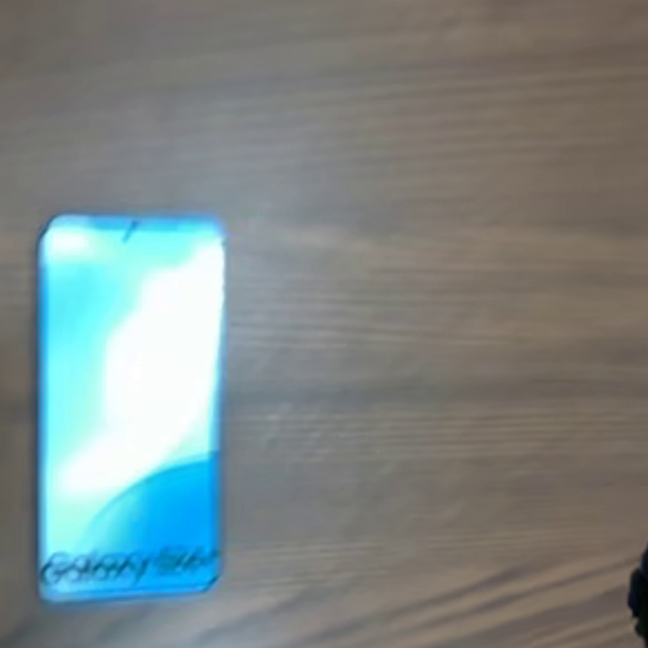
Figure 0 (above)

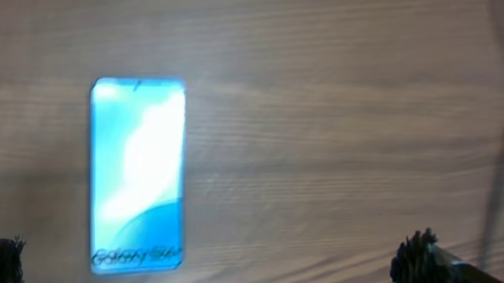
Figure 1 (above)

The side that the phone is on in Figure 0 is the left.
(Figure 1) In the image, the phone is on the left.
